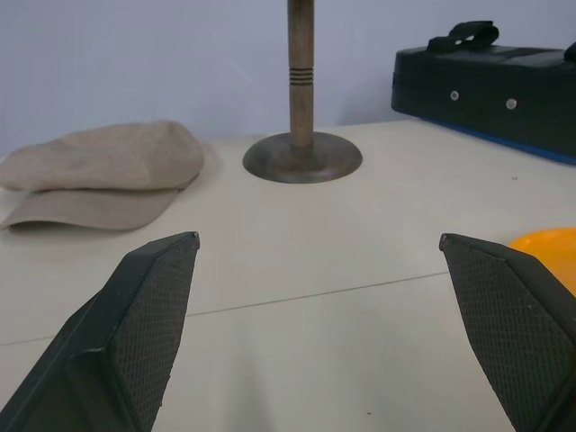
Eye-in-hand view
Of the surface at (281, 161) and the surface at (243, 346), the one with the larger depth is the surface at (281, 161).
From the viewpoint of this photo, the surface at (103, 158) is 36 cm away.
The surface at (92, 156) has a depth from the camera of 37 cm.
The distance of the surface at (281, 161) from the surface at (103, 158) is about 20 cm.
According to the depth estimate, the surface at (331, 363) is 20 cm from the camera.
